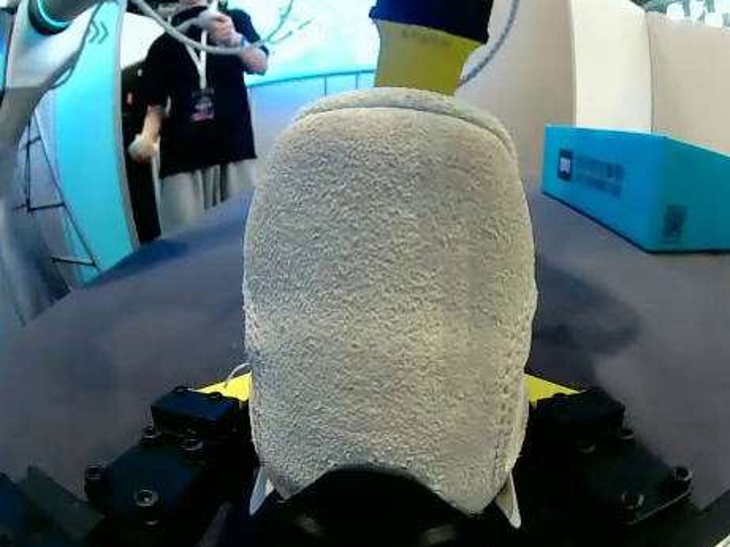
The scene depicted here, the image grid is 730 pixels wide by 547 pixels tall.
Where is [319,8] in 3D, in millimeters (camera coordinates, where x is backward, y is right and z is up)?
(-1310, -267, 1348)

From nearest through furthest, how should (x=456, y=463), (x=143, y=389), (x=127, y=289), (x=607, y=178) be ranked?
(x=456, y=463) < (x=143, y=389) < (x=127, y=289) < (x=607, y=178)

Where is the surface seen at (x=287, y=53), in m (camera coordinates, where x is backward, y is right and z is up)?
(-1.465, -0.438, 1.159)

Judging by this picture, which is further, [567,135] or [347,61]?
[347,61]

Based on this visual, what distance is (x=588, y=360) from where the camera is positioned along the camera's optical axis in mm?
158

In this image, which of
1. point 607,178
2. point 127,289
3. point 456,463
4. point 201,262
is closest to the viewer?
point 456,463

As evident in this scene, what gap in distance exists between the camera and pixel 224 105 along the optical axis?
0.963 m

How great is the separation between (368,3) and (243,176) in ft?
3.514

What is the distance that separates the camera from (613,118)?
1283mm

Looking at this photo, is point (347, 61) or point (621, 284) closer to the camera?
point (621, 284)

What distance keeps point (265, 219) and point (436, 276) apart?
0.120ft

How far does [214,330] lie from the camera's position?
0.681ft

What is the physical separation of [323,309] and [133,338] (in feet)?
0.683

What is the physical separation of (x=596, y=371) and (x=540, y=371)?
0.035m

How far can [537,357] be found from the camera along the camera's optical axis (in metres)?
0.169

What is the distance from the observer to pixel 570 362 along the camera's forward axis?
6.29 inches

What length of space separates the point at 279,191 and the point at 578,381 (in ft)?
0.559

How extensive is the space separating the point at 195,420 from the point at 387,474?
50 mm

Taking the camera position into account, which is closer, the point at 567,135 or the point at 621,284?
the point at 621,284

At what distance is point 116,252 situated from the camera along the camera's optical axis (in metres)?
1.960

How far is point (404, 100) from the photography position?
60mm

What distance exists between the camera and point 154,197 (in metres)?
2.131

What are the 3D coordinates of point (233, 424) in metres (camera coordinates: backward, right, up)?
(-0.080, -0.036, -0.042)
